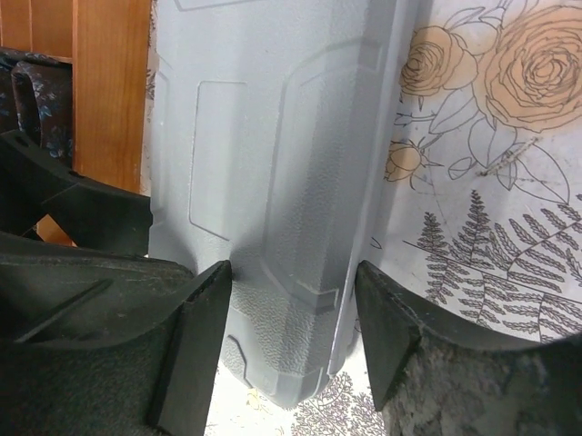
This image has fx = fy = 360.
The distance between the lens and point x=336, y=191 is 119 mm.
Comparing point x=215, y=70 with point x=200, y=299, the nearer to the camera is point x=200, y=299.
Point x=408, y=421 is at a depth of 79 mm.
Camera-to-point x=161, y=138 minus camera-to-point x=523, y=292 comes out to 46 mm.
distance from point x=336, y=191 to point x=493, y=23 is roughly 81 mm
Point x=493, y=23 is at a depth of 122 mm.
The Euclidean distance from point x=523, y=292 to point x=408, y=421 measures 76 mm.
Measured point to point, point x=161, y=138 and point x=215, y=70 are 49 mm apart.
